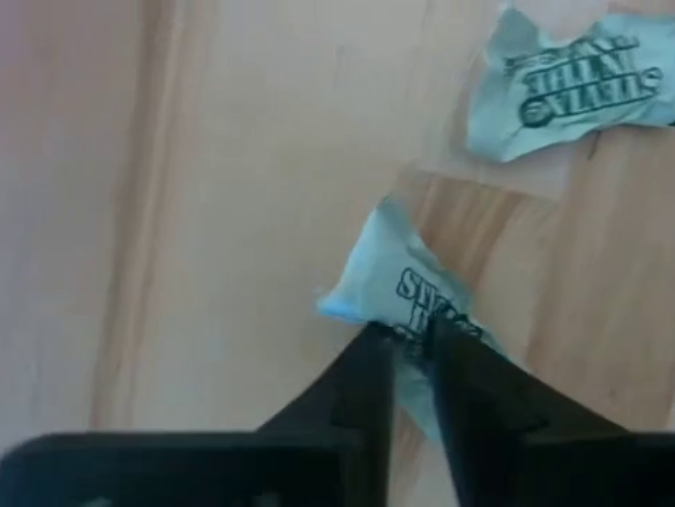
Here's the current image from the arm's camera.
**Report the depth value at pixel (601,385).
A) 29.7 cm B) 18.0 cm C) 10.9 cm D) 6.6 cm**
C) 10.9 cm

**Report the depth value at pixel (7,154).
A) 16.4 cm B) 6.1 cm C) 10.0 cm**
C) 10.0 cm

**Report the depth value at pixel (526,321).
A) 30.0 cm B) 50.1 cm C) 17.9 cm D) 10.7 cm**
D) 10.7 cm

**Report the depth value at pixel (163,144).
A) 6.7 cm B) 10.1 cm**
B) 10.1 cm

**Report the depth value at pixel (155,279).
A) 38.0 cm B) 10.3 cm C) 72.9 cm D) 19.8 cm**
B) 10.3 cm

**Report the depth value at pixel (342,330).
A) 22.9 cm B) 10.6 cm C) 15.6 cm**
B) 10.6 cm

